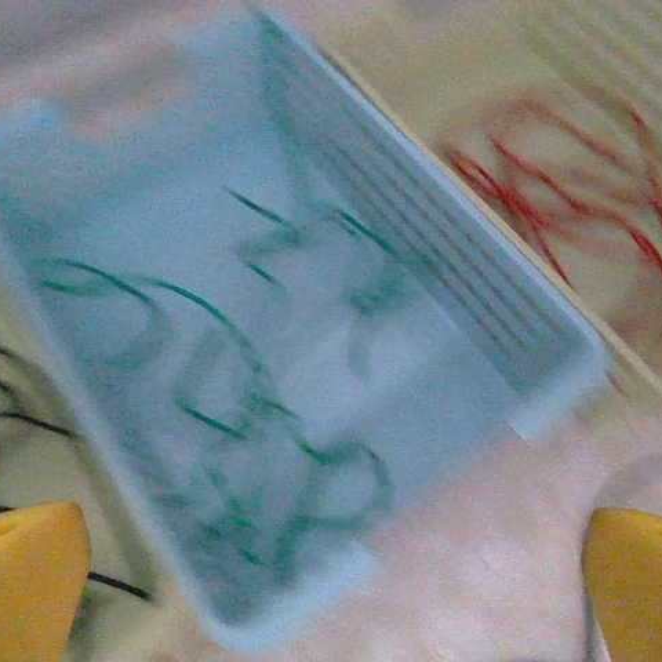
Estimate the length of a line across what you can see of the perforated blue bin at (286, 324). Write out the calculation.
Real size ≈ 21.0 cm
Edges: (77, 414), (448, 179)
Size in pixels = √((448 - 77)² + (414 - 179)²) = 439 px
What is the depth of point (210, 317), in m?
0.332
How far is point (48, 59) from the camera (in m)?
0.422
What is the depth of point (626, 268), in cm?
35.8
